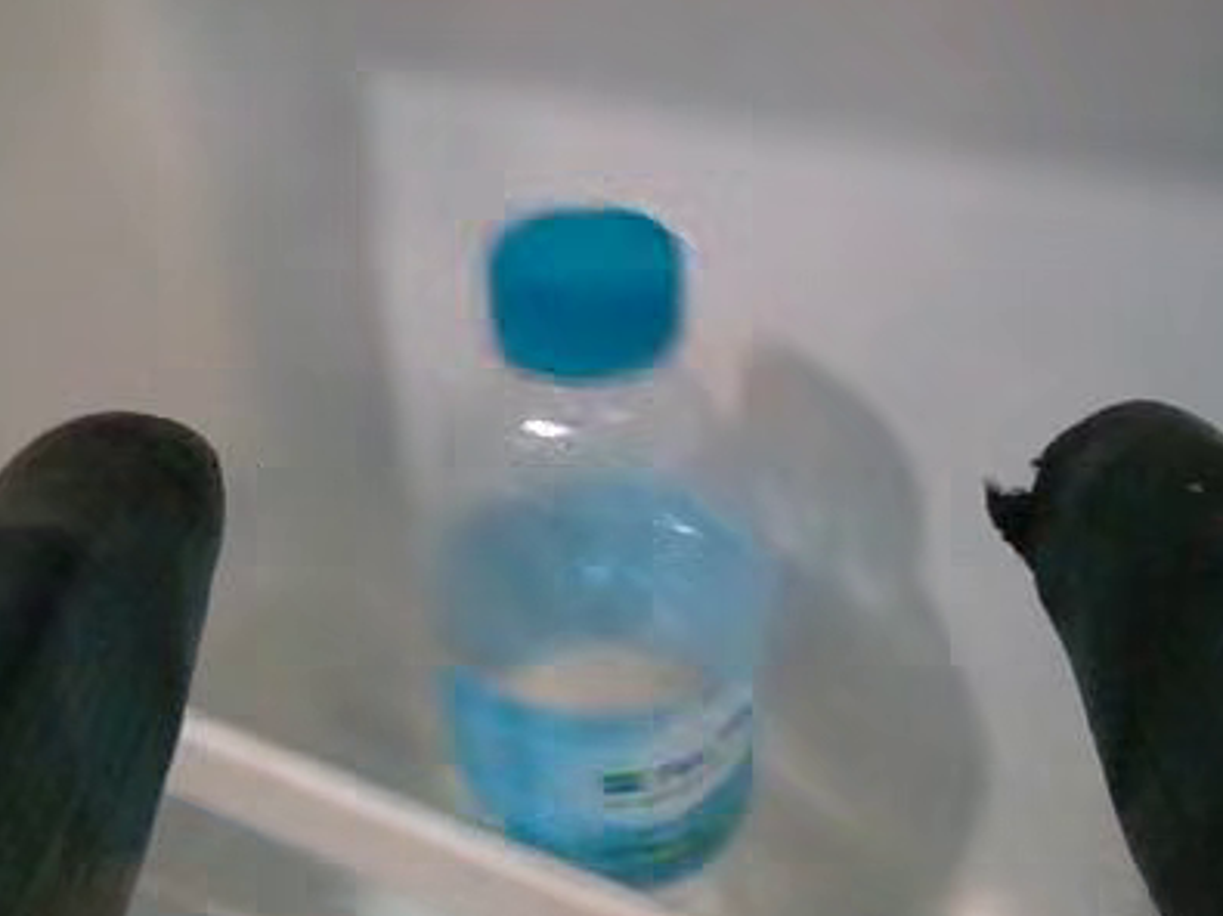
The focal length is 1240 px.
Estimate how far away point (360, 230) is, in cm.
26.3
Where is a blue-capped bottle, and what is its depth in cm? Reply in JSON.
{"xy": [605, 574], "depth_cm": 19.2}
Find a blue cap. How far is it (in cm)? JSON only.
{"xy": [586, 276], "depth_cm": 17.8}
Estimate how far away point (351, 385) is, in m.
0.284
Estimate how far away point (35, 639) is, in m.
0.066
